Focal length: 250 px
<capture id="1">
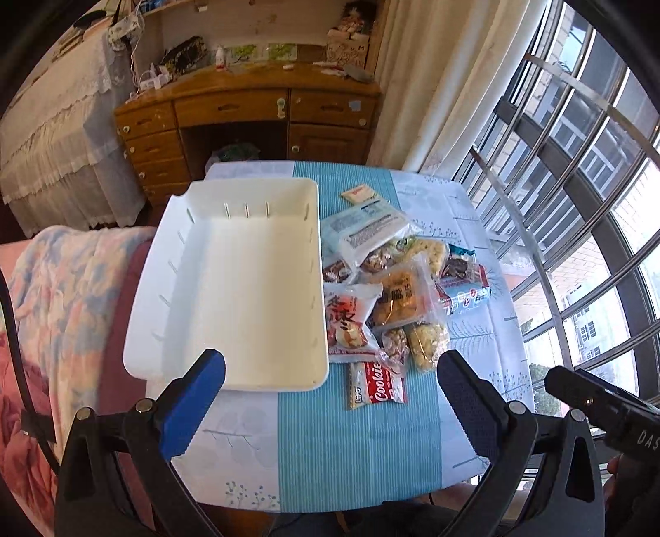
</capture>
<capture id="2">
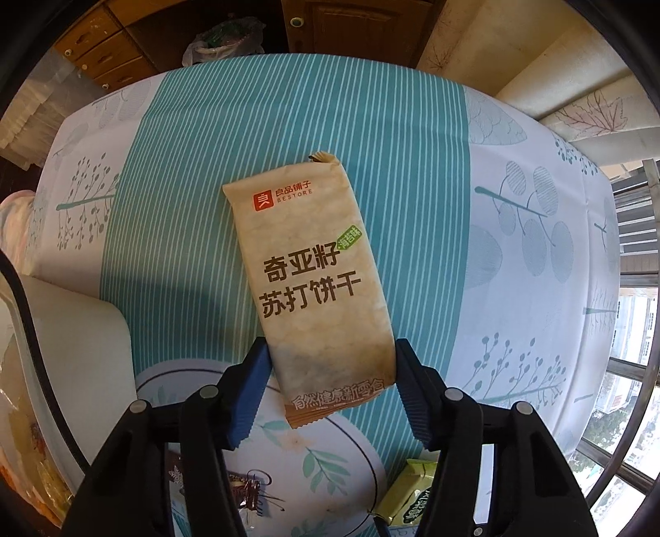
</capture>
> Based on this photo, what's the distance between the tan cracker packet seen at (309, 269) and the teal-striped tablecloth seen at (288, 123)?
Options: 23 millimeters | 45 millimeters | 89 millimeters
89 millimeters
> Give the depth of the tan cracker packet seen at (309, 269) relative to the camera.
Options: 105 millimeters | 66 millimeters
105 millimeters
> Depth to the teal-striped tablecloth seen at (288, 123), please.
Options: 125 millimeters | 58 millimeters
125 millimeters
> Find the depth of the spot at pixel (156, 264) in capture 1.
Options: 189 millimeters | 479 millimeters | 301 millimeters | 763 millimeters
301 millimeters
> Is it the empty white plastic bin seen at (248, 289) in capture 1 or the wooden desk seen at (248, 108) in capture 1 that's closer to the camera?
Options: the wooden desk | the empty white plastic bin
the empty white plastic bin
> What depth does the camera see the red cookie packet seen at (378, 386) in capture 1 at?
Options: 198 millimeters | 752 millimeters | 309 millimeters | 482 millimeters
309 millimeters
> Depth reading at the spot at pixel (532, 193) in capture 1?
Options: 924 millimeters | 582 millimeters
924 millimeters
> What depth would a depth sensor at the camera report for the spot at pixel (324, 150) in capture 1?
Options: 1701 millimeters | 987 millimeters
987 millimeters
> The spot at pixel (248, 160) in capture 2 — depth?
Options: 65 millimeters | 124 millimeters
124 millimeters
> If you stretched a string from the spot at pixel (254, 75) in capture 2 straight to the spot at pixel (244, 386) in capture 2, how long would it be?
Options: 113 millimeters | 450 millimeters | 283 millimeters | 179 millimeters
179 millimeters
